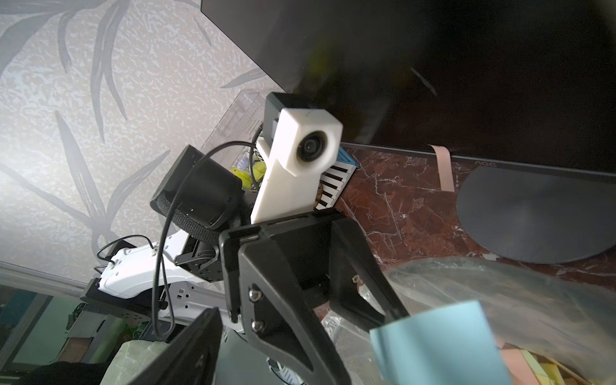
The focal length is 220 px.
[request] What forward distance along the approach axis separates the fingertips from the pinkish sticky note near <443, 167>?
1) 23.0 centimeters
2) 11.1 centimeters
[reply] 1) 23.0 centimeters
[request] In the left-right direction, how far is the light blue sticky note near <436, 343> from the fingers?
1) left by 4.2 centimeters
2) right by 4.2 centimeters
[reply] 2) right by 4.2 centimeters
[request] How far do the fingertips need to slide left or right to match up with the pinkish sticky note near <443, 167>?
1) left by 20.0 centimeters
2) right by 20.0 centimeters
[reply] 2) right by 20.0 centimeters
